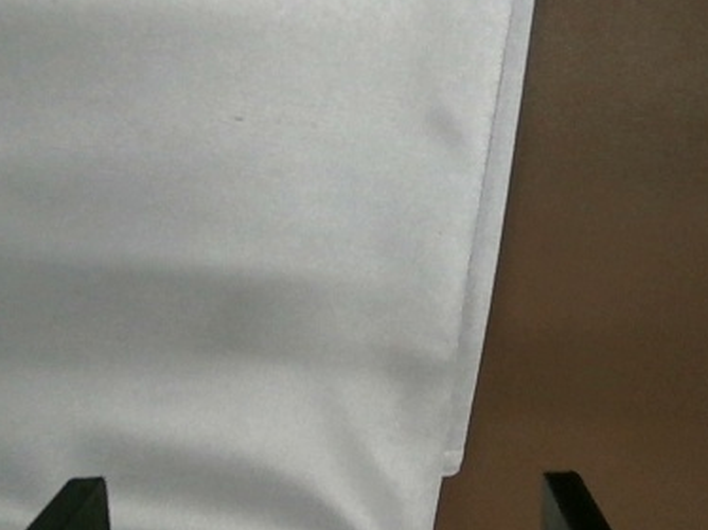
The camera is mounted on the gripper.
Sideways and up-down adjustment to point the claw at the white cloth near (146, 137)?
Left by 61 millimetres / up by 76 millimetres

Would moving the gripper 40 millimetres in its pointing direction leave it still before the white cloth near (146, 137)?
Yep

